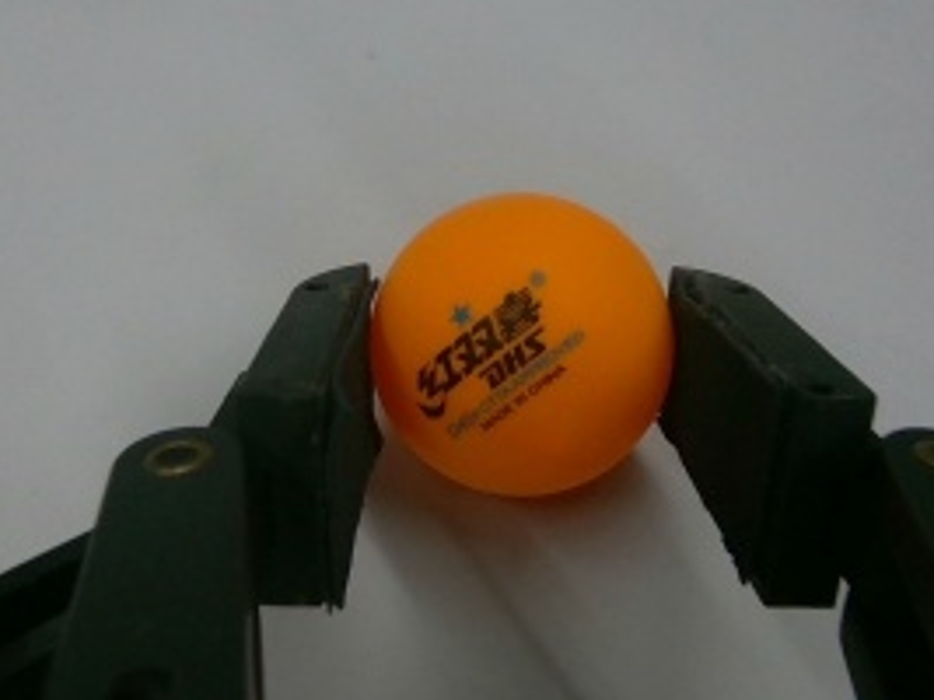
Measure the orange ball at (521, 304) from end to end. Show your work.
Real span ≈ 3.2 cm
Endpoints: (521, 194), (521, 495)
Span in the image = 495 - 194 = 301 px
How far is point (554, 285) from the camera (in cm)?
7.3
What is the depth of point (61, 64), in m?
0.14
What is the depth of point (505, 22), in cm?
15.5
